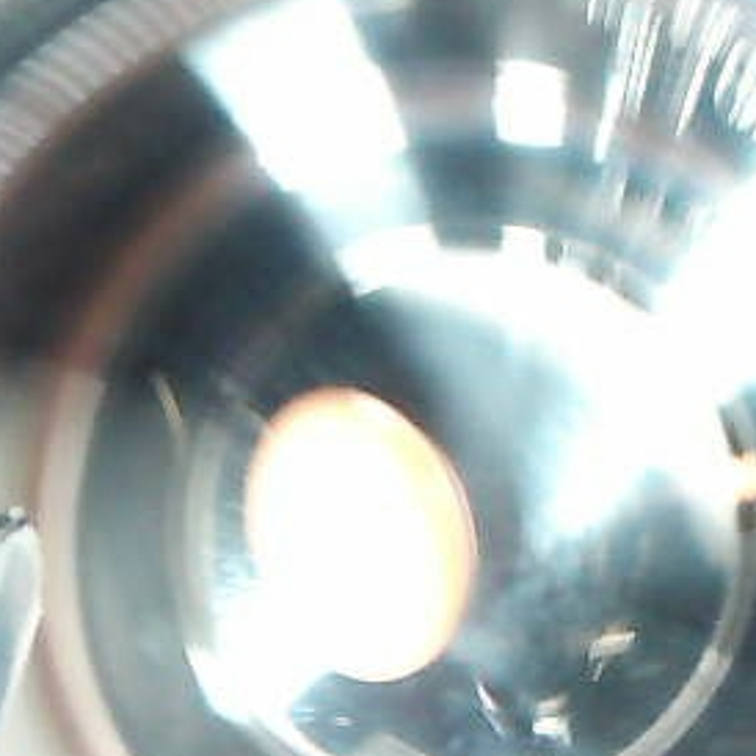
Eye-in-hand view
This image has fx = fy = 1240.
the egg located at (362, 533) width estimate: 6 cm
the egg located at (362, 533) camera distance: 30 cm
